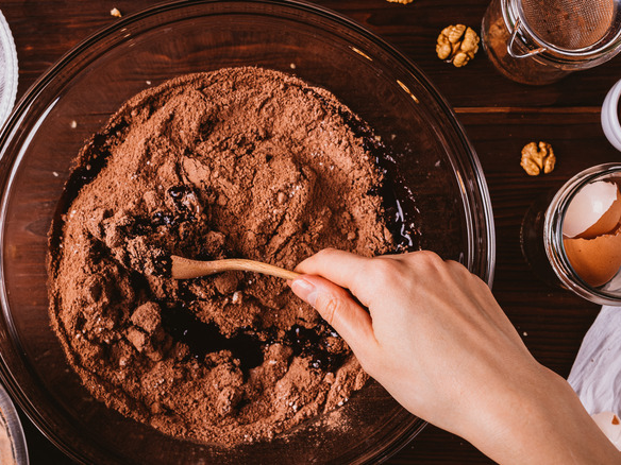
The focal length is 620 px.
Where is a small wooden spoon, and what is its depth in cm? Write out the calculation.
Position in the image: (223, 265)
Edge pixels: (172, 265), (299, 273)
Size in pixels = sqrt((299 - 172)**2 + (273 - 265)**2) = 127 px
Real size ~ 8.0 cm
Depth = focal length * real size / size in pixels = 620 * 8.0 / 127 = 39.1 cm
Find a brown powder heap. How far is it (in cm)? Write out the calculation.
Position in the image: (212, 208)
Edge pixels: (167, 431), (263, 71)
Size in pixels = sqrt((263 - 167)**2 + (431 - 71)**2) = 373 px
Real size ~ 25.0 cm
Depth = focal length * real size / size in pixels = 620 * 25.0 / 373 = 41.6 cm
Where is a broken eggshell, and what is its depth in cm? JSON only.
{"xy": [597, 256], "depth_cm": 42.5}
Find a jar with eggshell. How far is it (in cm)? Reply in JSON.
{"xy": [608, 234], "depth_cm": 42.9}
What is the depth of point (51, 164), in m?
0.437
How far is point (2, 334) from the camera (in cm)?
43.0
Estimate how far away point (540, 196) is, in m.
0.460
